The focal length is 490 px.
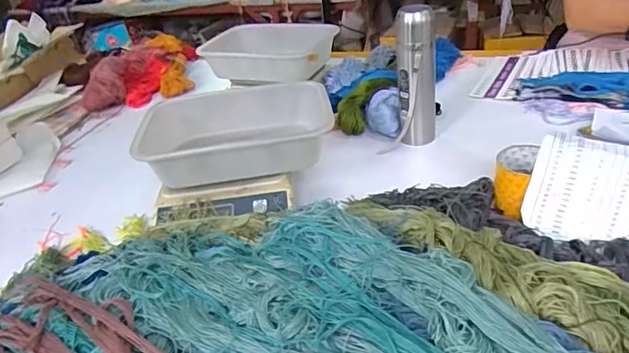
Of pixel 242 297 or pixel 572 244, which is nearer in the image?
pixel 242 297

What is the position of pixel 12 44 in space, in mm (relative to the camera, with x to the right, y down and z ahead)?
(-781, -340, 1271)

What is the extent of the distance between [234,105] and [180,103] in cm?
8.5

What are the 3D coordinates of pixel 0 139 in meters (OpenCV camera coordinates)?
(-0.592, -0.070, 0.926)

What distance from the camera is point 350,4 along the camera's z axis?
2.338 m

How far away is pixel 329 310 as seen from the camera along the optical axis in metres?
0.446

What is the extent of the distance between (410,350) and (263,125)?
0.495 m

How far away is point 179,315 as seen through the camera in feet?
1.563

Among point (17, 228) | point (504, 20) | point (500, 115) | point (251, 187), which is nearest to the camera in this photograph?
point (251, 187)

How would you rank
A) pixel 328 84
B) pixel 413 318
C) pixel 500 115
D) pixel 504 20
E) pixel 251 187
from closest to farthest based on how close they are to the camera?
pixel 413 318
pixel 251 187
pixel 500 115
pixel 328 84
pixel 504 20

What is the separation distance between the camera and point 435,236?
53.1 cm

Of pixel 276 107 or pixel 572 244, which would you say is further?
pixel 276 107

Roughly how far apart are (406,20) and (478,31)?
5.217 ft

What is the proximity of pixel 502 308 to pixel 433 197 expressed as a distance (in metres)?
0.270

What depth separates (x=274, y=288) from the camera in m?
0.464

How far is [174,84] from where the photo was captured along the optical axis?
1199 mm

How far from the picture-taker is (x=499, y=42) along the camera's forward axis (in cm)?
219.4

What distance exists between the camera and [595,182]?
23.72 inches

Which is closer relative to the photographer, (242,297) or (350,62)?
(242,297)

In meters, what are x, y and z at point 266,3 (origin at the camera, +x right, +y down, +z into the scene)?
(-0.245, -0.874, 2.487)

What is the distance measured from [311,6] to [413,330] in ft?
7.096

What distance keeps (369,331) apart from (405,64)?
50.4 cm

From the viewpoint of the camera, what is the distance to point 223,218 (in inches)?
25.53
